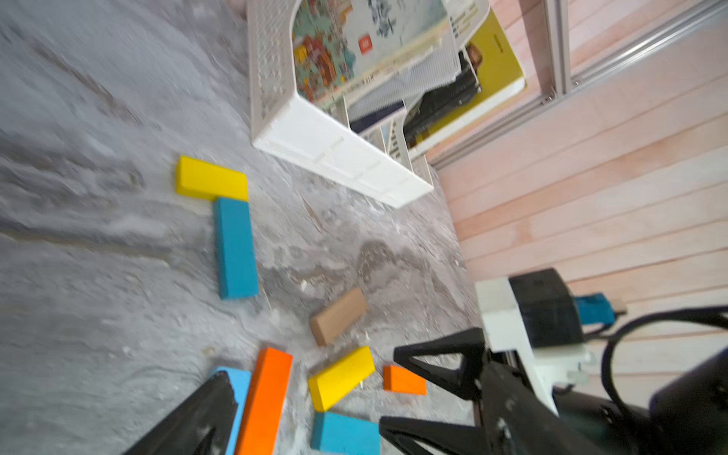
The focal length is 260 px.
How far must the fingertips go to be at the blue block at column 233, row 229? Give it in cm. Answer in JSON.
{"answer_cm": 19.4}
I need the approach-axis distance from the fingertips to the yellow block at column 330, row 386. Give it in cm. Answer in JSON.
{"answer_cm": 10.6}
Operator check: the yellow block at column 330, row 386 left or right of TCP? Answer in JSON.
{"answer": "left"}
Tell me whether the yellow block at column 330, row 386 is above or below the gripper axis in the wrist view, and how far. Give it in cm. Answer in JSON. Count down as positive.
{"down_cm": 16.3}
